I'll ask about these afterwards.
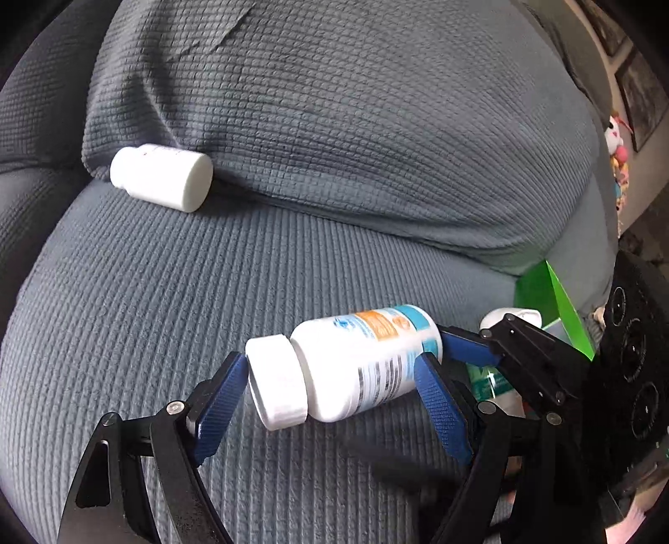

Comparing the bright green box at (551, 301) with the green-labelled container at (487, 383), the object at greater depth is the bright green box.
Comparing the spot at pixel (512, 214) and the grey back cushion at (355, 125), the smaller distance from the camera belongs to the grey back cushion at (355, 125).
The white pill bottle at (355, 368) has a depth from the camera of 3.9 inches.
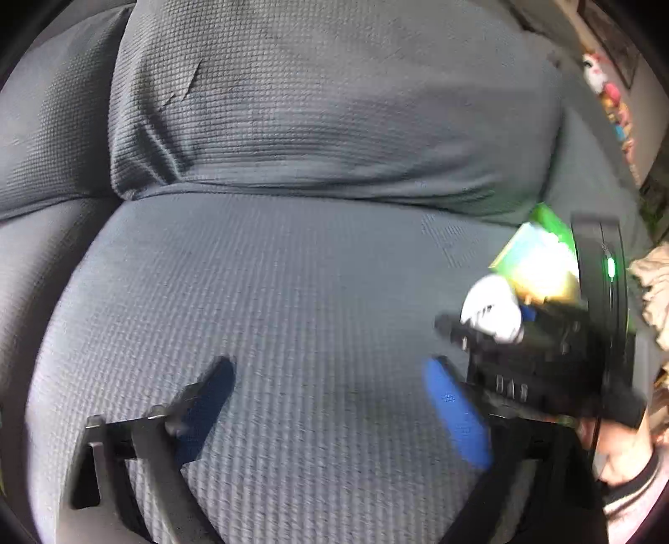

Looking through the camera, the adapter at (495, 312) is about 6.1 inches away.
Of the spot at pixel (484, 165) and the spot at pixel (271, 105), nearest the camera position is the spot at pixel (271, 105).
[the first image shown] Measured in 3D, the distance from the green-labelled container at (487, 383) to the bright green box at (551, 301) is 5.9 inches.
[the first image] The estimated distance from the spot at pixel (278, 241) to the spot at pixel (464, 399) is 6.1 inches.
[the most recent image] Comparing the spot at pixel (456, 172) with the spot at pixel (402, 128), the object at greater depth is the spot at pixel (456, 172).
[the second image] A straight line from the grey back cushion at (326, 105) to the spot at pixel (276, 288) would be 6.9 inches long.
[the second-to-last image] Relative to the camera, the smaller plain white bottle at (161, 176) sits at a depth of 5.2 inches.
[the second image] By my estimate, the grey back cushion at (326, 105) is 7.8 inches from the camera.
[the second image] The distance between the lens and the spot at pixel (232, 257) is 7.8 inches.
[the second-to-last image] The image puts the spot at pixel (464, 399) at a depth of 2.9 inches.
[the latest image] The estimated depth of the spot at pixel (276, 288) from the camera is 7.3 inches.
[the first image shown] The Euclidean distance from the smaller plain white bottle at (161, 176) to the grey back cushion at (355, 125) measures 5.3 inches.
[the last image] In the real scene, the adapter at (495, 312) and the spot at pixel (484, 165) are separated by 7.9 inches, point to point.
